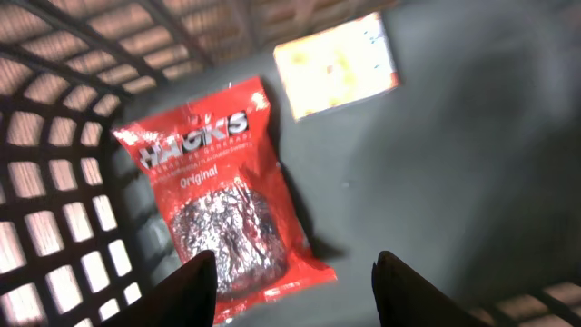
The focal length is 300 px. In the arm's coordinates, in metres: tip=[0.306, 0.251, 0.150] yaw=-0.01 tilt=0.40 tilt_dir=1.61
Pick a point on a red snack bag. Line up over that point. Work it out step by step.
Red snack bag: at (198, 146)
Going straight down, the gripper lands at: (295, 199)
Gap right in the picture ≈ -0.067 m
Gap up in the picture ≈ 0.039 m
Picture right, in the arm's axes = (cos(yaw), sin(yaw)) = (cos(-0.01), sin(-0.01)) = (1.000, -0.010)
Picture up, in the arm's axes = (-sin(yaw), cos(yaw)) = (0.010, 1.000)
Move = gap right × picture right + gap up × picture up = -0.067 × (1.000, -0.010) + 0.039 × (0.010, 1.000) = (-0.067, 0.040) m
Target = tip + move = (0.306, 0.251) + (-0.067, 0.040) = (0.239, 0.291) m
Distance to move = √((-0.067)² + 0.040²) = 0.078 m
Lined up already (within 0.02 m)? 0.078 ≥ 0.02, so no
